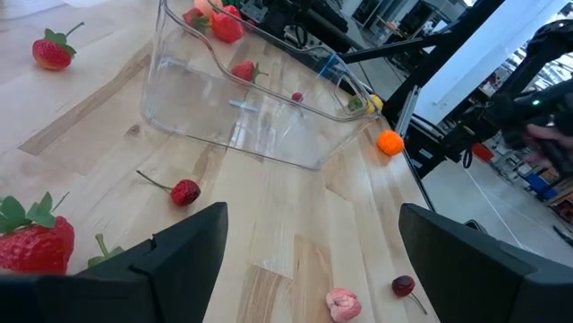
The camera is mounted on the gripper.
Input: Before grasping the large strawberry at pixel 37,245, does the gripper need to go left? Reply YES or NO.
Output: YES.
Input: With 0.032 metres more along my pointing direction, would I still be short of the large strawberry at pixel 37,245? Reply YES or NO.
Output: NO.
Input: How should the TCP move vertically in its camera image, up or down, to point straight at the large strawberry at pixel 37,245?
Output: Shift down.
